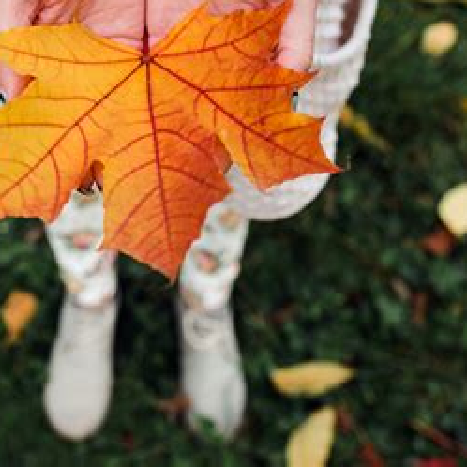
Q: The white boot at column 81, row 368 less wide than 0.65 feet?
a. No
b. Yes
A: b.
